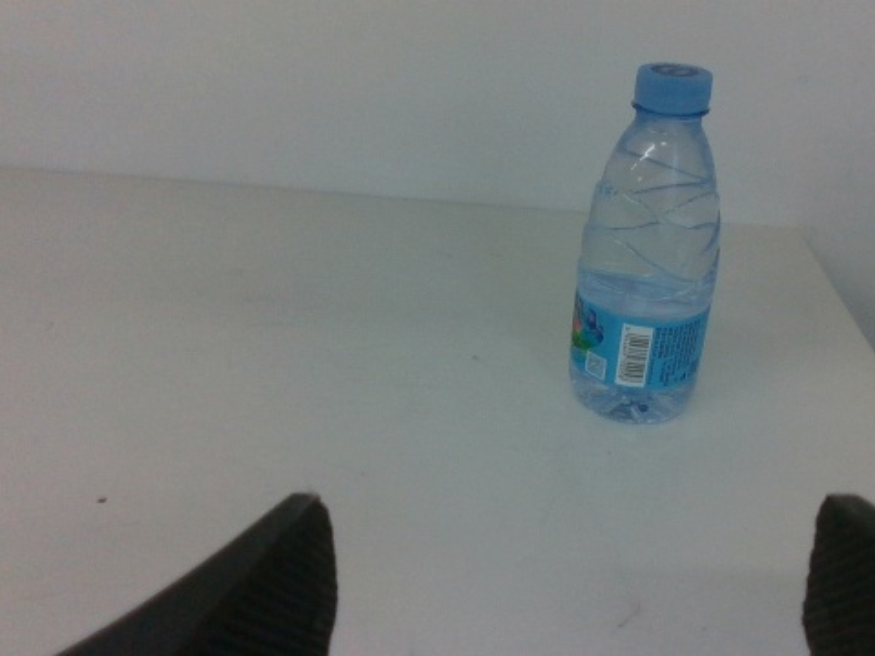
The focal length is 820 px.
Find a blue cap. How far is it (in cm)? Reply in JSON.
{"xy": [673, 84], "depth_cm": 34.9}
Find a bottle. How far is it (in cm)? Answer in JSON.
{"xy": [649, 257], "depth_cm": 37.2}
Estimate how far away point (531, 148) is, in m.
0.623
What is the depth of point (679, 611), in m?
0.316
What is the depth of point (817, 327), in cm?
51.9
